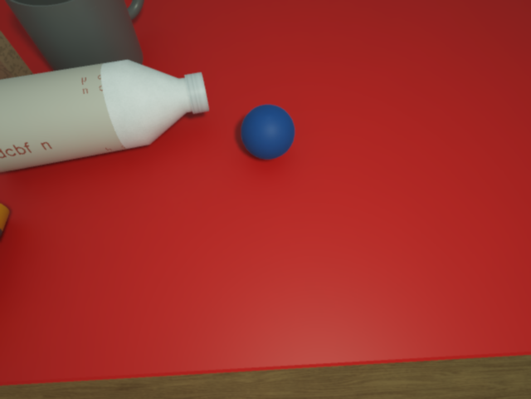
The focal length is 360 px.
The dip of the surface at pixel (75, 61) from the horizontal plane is 89°.
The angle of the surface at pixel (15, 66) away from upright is 0°.
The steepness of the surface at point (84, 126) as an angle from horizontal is 58°.
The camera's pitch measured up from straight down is 25°.
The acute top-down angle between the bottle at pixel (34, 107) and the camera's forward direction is 74°.
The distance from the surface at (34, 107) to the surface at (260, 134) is 6.1 inches.
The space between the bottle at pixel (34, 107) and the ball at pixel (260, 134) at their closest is 1.1 inches.
